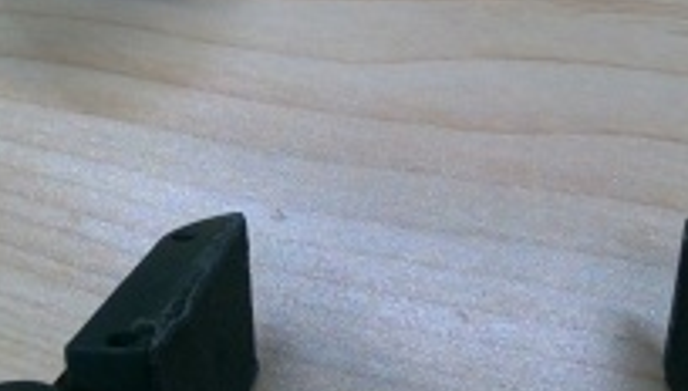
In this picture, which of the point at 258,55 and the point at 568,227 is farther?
the point at 258,55

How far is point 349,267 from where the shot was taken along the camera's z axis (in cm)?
11.4

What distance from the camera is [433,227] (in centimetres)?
11.7

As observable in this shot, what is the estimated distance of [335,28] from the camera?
142 millimetres

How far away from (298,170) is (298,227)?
0.037 feet

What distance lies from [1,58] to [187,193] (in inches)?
1.92

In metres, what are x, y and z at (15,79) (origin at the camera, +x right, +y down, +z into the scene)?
(-0.059, -0.021, 0.140)

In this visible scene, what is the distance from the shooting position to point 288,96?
0.438 ft

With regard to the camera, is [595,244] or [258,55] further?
[258,55]

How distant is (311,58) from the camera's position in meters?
0.14

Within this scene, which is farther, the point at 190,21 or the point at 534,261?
the point at 190,21

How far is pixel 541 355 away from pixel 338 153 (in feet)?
0.16

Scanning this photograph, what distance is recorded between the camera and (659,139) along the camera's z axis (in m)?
0.12

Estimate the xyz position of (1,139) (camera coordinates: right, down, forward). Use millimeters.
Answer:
(-59, -9, 132)

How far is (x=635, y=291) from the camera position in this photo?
0.11 meters

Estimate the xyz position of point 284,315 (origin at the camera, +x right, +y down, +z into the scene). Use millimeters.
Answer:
(-9, 18, 110)

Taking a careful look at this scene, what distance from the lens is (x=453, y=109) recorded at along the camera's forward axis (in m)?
0.13

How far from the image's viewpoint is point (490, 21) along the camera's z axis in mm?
141

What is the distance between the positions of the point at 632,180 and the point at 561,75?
0.081 feet

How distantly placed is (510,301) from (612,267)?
1.7cm
